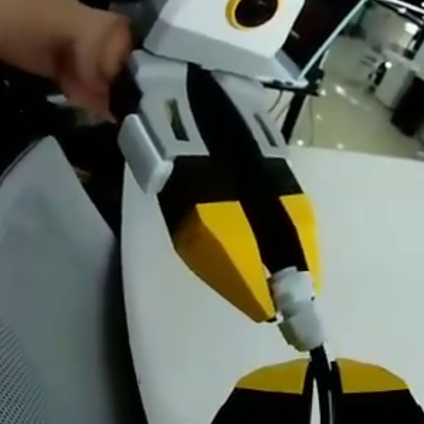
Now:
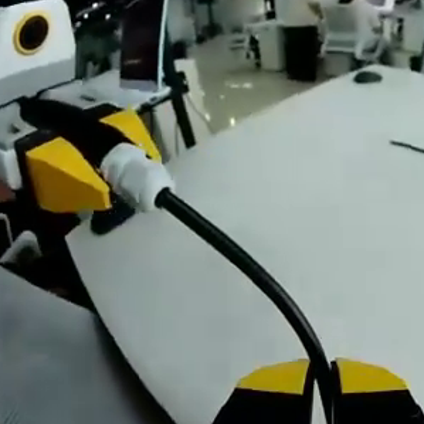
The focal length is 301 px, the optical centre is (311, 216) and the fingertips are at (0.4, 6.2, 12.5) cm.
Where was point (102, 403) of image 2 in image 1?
[77, 326]
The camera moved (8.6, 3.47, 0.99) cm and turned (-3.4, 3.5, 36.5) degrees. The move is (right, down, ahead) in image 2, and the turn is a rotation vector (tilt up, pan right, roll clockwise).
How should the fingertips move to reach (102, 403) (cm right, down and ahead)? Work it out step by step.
In image 1: (77, 326)
Lens distortion: too large to triangulate
Depth ≈ 20.4 cm
Right of the camera ≈ -21.2 cm
Down from the camera ≈ 19.0 cm
Offset = (right, down, depth) − fingertips = (-21.2, 19.0, 20.4) − (0.4, 6.2, 12.5) = (-21.6, 12.8, 7.9) cm
Between the fingers? no
